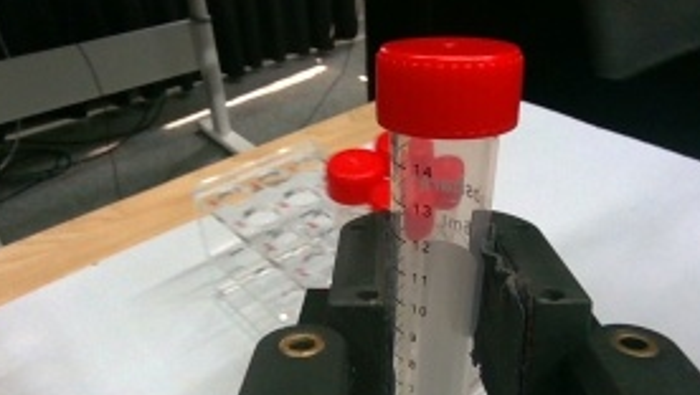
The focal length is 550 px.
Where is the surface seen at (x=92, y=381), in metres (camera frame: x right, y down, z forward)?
(-0.128, 0.092, 0.276)

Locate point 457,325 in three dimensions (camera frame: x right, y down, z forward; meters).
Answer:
(0.018, 0.021, 0.088)

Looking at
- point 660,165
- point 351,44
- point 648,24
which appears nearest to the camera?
point 648,24

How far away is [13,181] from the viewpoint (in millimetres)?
1723

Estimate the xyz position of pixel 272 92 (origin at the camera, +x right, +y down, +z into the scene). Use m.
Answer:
(-0.299, -0.409, 2.226)

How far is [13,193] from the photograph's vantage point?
167.5 cm

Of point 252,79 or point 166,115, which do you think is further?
point 252,79

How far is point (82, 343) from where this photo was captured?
0.30 m

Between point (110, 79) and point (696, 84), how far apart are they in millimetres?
1462

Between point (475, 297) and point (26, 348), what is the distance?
0.29 metres

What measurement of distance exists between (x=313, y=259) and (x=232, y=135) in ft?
5.47

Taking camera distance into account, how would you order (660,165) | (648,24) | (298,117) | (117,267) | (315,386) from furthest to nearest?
1. (298,117)
2. (660,165)
3. (117,267)
4. (648,24)
5. (315,386)

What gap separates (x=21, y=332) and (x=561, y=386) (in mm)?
321

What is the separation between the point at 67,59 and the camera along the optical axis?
1.54m

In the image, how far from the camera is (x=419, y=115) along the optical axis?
0.07 metres

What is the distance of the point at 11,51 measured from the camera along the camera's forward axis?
173.5cm

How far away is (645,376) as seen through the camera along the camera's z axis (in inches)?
2.33

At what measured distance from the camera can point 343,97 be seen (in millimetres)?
2158

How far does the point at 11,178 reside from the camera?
5.712 ft

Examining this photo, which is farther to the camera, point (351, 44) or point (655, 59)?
point (351, 44)

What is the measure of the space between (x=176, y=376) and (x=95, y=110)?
2057 mm

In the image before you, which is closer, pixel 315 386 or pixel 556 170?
pixel 315 386

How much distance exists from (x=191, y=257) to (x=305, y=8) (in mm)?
2241
